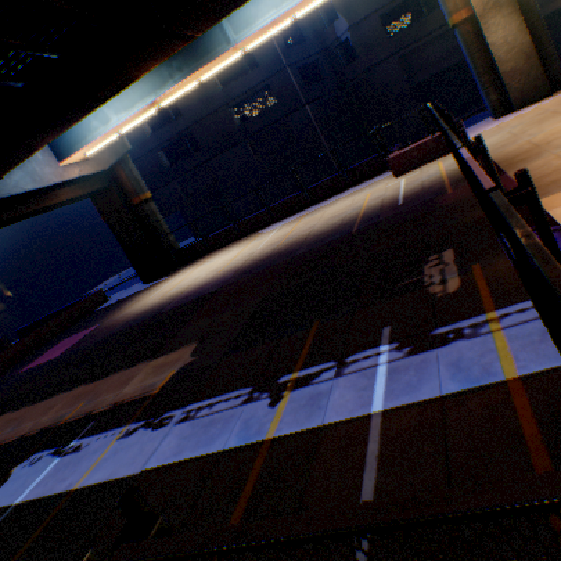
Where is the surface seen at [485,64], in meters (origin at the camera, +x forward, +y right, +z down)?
(18.54, 8.99, -9.50)

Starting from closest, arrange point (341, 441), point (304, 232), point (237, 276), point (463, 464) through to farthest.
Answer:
1. point (463, 464)
2. point (341, 441)
3. point (237, 276)
4. point (304, 232)

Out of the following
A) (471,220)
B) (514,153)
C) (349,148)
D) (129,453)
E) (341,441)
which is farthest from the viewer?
(349,148)

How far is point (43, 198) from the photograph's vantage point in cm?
2129

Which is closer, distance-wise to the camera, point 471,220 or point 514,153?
point 471,220

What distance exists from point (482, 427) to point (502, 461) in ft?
1.49

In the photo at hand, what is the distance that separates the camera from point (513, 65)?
18.0 m

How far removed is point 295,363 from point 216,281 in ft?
33.7

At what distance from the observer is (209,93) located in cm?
3321

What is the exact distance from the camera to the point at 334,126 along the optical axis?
32.7 m

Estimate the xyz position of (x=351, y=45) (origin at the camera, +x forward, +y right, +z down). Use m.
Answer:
(29.68, 4.97, -16.60)

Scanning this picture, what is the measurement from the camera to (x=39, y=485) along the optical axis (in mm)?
8217

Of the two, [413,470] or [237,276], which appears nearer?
[413,470]

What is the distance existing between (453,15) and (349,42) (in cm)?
1381

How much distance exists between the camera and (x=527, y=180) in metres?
2.93

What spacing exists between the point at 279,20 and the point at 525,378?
16.1m

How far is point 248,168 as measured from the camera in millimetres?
34812

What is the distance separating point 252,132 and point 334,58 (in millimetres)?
8203

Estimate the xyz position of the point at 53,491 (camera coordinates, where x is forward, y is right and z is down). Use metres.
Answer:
(7.73, -3.75, 3.44)

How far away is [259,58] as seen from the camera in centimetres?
3119

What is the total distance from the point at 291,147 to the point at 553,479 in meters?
33.9

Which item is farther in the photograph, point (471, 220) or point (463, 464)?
point (471, 220)

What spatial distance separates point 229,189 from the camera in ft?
118
